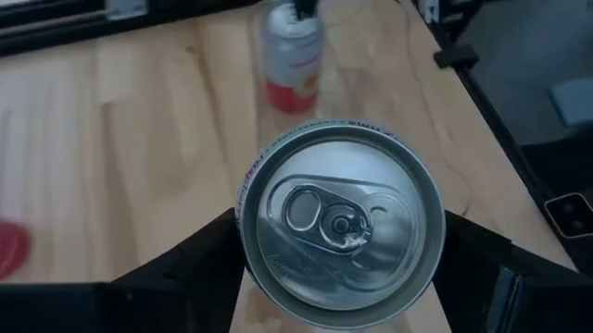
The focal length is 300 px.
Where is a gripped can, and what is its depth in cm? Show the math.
Pixel: (340, 213)
Edge pixels: (243, 248), (439, 198)
Apparent span = sqrt((439 - 243)^2 + (248 - 198)^2) = 202 px
Actual span ≈ 5.6 cm
Distance = focal length * actual span / apparent span = 300 * 5.6 / 202 = 8.3 cm
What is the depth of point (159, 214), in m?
0.33
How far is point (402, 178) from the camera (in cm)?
8.4
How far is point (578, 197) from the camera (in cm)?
31.8
